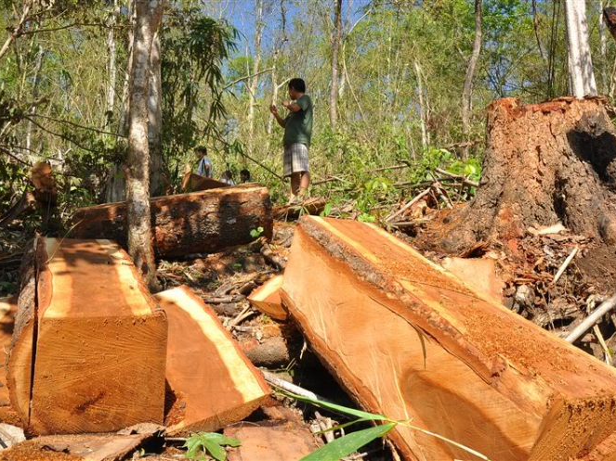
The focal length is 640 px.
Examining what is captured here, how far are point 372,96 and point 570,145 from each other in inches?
421

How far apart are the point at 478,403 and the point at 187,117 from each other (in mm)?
5890

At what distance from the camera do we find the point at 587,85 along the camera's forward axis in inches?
208

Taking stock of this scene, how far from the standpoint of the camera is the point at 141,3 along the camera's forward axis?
452 cm

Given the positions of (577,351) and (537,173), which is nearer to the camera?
(577,351)

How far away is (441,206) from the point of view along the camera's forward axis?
219 inches

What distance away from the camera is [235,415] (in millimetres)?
2806

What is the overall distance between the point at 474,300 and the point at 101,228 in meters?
3.14

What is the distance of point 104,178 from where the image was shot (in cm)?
649

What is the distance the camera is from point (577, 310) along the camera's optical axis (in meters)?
3.70

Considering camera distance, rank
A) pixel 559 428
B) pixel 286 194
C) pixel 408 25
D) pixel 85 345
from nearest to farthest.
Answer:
pixel 559 428, pixel 85 345, pixel 286 194, pixel 408 25

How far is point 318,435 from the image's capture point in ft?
9.34

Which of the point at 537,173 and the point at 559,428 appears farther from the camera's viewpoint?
the point at 537,173

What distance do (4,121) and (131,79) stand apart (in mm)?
1352

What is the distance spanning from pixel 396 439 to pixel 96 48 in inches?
525

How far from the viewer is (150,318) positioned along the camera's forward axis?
2503 millimetres

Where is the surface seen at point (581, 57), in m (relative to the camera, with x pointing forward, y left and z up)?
(5.40, -2.32, 1.47)

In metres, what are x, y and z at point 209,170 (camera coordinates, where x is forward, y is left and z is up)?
(9.60, 1.48, 0.91)

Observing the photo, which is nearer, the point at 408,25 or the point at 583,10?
the point at 583,10

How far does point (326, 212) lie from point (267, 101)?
17.7 m

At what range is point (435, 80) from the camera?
60.8 feet

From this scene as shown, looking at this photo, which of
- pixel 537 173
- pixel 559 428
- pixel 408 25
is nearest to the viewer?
pixel 559 428

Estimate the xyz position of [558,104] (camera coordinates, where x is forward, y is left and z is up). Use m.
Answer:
(4.39, -1.73, 0.87)
